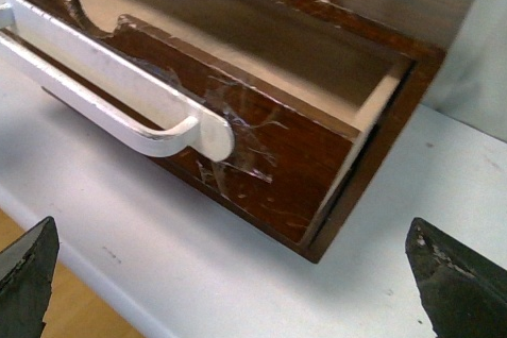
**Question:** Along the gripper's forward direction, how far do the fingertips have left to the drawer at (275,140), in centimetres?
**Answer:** 9.8

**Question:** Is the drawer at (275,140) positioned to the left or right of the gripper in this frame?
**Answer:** right

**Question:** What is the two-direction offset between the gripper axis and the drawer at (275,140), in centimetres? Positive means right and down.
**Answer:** [3.2, 3.5]

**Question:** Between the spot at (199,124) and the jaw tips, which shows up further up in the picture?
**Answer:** the spot at (199,124)

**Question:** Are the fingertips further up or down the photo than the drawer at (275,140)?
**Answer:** down

